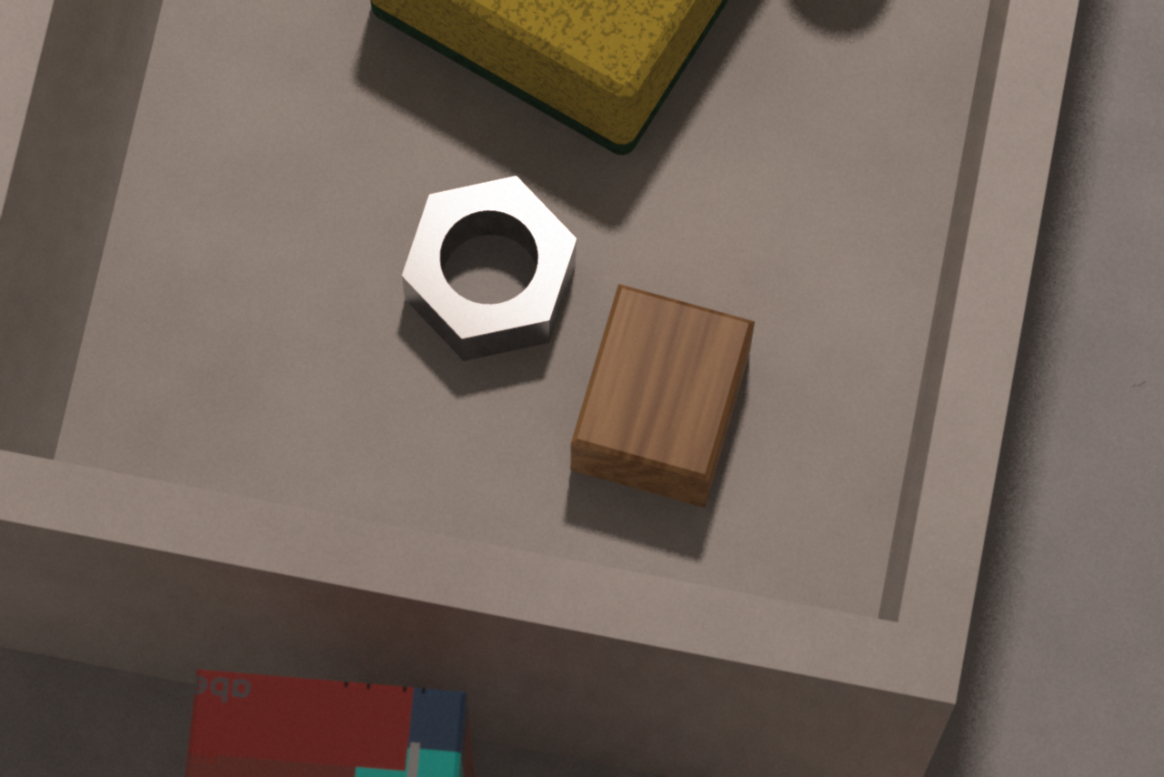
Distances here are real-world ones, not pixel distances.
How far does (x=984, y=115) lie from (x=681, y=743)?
137mm

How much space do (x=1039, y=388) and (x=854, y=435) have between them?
0.135 ft

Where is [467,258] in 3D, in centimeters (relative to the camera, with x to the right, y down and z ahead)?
(-2.4, -2.7, 90.8)

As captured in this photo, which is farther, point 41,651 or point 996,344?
point 41,651

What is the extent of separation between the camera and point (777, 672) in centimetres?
76.8

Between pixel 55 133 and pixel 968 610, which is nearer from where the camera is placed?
pixel 968 610

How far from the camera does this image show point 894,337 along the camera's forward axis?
90.4 centimetres

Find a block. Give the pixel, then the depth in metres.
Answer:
[661, 395], 0.876 metres

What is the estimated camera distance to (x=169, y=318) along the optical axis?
2.967ft

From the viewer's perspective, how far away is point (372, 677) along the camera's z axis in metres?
0.843

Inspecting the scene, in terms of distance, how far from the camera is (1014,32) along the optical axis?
798 millimetres

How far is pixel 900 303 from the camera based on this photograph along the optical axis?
2.973 feet

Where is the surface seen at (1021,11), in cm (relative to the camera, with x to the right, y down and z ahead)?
(8.2, -7.0, 79.9)

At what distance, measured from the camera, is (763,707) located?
0.798 metres

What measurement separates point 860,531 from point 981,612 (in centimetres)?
3.0

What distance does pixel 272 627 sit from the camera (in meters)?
0.816

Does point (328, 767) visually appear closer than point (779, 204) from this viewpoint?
Yes

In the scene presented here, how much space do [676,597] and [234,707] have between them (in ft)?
0.341
